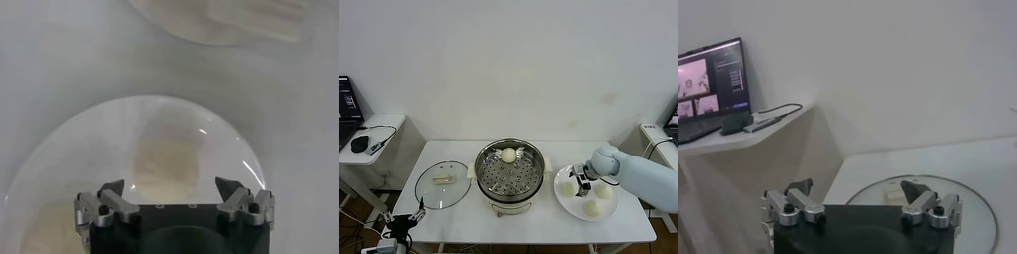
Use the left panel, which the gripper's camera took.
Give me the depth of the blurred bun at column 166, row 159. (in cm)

27.6 cm

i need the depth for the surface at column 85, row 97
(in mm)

259 mm

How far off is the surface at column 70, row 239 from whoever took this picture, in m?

0.246 m

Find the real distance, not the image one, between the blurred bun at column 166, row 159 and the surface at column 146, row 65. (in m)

0.117 m

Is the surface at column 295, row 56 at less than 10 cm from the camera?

no

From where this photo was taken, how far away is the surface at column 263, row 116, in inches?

12.8 in

